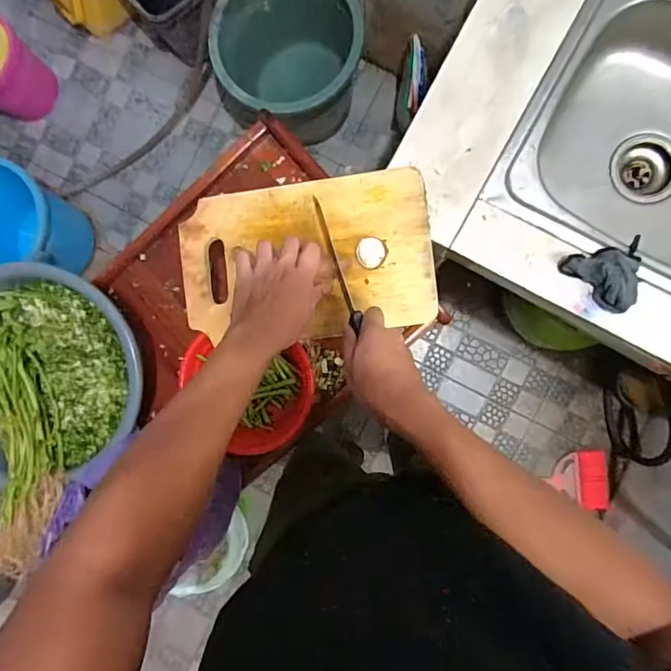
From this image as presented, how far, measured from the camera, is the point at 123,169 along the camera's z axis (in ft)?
4.604

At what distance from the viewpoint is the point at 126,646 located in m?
0.251

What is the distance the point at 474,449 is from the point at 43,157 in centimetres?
154.8

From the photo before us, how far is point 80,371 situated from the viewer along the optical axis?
0.708m

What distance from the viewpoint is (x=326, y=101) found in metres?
1.111

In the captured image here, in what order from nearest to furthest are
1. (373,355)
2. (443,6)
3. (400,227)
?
1. (373,355)
2. (400,227)
3. (443,6)

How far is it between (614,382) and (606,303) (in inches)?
29.22

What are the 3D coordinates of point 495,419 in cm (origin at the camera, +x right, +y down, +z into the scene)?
(43.7, 22.8, 130.3)

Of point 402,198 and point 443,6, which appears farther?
point 443,6

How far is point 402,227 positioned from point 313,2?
35.05 inches

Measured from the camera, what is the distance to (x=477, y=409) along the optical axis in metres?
1.306

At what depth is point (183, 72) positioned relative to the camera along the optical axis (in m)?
1.399

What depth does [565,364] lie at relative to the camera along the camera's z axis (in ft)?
4.198

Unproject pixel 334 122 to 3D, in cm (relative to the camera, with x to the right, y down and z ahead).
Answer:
(-0.2, -55.9, 125.7)

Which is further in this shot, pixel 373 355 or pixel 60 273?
pixel 60 273

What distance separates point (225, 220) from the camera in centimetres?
57.1

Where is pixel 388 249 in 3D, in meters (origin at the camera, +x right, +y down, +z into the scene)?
(0.062, -0.099, 0.553)

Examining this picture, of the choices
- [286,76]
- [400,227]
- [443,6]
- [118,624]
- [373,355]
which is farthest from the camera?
[286,76]

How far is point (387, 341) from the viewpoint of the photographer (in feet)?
1.509

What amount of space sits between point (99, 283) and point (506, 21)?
0.729 metres

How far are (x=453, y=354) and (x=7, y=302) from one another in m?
1.024

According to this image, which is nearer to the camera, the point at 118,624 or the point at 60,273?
the point at 118,624

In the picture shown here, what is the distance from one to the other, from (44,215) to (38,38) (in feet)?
2.362
